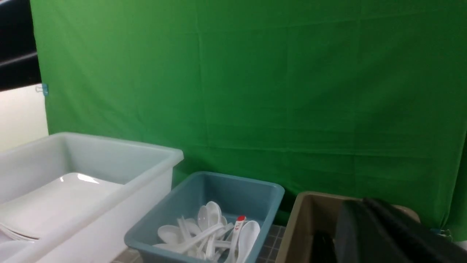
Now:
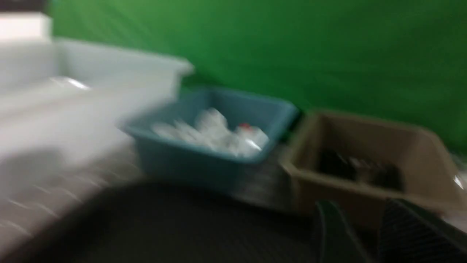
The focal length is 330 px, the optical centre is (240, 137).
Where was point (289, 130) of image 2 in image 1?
[280, 208]
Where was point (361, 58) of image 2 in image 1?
[335, 144]
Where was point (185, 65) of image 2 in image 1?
[179, 157]
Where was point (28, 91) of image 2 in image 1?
[38, 192]
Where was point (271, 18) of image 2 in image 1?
[252, 113]
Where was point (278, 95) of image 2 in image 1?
[266, 178]
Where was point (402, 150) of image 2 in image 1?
hidden
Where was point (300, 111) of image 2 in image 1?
[288, 191]
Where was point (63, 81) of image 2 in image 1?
[70, 174]
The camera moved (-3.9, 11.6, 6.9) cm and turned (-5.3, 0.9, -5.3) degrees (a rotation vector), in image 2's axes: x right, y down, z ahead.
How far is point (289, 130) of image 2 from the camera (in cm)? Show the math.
Same point in image 1: (280, 208)
Lens distortion: small
Without the rotation = (280, 208) rotated by (5.3, -0.9, 5.3) degrees = (269, 180)
Parallax in y = 180 − 130 = 50 px
Pixels from centre = 180 − 137 = 43 px
Depth = (focal length × move down − pixels from centre × move ahead) ÷ parallax = (330 × 11.6 − 43 × 6.9) ÷ 50 = (3828 − 296.7) ÷ 50 = 3531.3 ÷ 50 = 70.6 cm
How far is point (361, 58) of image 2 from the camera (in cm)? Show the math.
Same point in image 1: (335, 144)
Lens distortion: small
Without the rotation = (335, 144) rotated by (5.3, -0.9, 5.3) degrees = (330, 122)
Parallax in y = 122 − 58 = 64 px
Pixels from centre = 122 − 137 = -15 px
Depth = (focal length × move down − pixels from centre × move ahead) ÷ parallax = (330 × 11.6 − (-15) × 6.9) ÷ 64 = (3828 − (-103.5)) ÷ 64 = 3931.5 ÷ 64 = 61.4 cm
